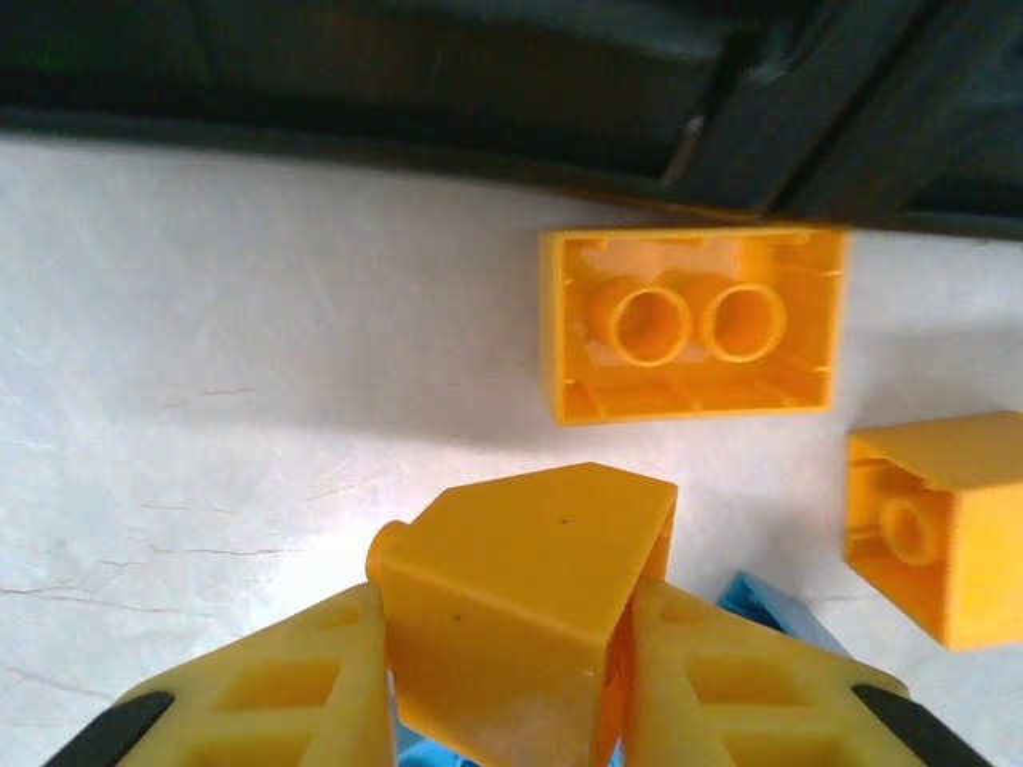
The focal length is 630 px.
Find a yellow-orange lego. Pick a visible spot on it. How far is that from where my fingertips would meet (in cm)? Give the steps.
Where the fingertips would meet: at (507, 623), depth: about 9.3 cm
Yellow-orange lego: at (935, 486), depth: about 11.0 cm
Ahead = object depth - fingertip depth = 11.0 - 9.3 = 1.7 cm
Right of the fingertips: about 7.6 cm
Down from the fingertips: about -1.7 cm
Straight-line distance = sqrt(ahead^2 + right^2 + down^2) = sqrt(1.7^2 + 7.6^2 + (-1.7)^2) = 8.0 cm
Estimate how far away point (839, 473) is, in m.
0.14
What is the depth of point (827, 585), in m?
0.14
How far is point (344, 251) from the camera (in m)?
0.12
